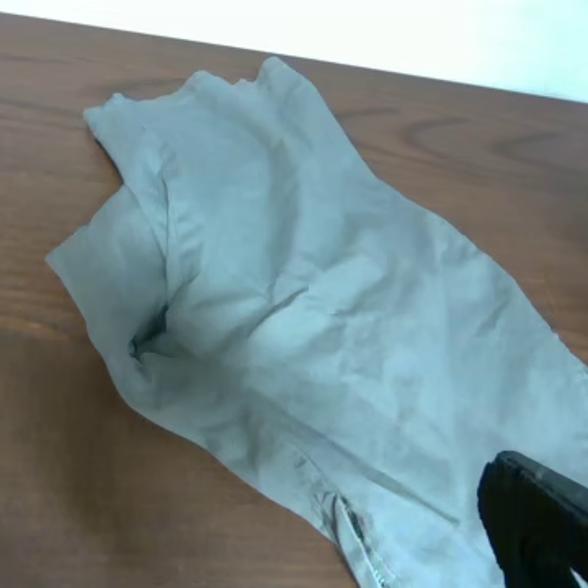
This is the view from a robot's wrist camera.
how far in front of the tool tip is the cloth at <316, 334>, along the approach
[1] 1.2 inches
[2] 2.4 inches
[3] 4.9 inches
[4] 9.9 inches
Answer:
4
Which side of the fingers is the cloth at <316, 334> on, and how far over?
[1] right: 2.2 inches
[2] left: 2.2 inches
Answer:
1
